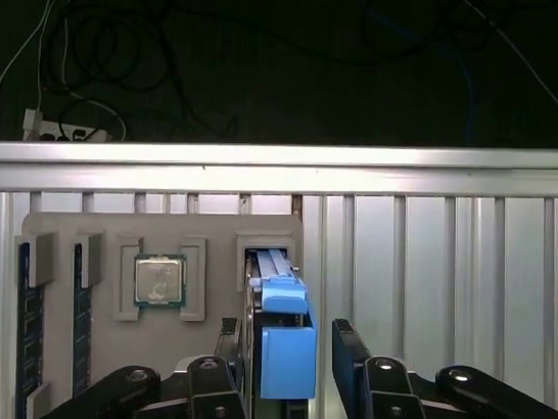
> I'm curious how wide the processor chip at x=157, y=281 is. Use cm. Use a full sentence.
The span of the processor chip at x=157, y=281 from edge to edge is 3.5 centimetres.
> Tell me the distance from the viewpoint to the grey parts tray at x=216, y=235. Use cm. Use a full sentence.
The grey parts tray at x=216, y=235 lies at roughly 30.2 centimetres from the camera.
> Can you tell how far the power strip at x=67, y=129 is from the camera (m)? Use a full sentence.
In this image, the depth of the power strip at x=67, y=129 is roughly 1.109 metres.
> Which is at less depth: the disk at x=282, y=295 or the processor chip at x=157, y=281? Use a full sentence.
Of the disk at x=282, y=295 and the processor chip at x=157, y=281, the lower depth value goes to the disk.
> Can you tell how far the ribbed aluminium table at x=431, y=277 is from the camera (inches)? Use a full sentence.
Seen from the camera, the ribbed aluminium table at x=431, y=277 lies at a depth of 12.3 inches.
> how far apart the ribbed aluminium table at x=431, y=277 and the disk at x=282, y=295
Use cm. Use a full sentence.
A string stretched from the ribbed aluminium table at x=431, y=277 to the disk at x=282, y=295 would measure 20.9 centimetres.
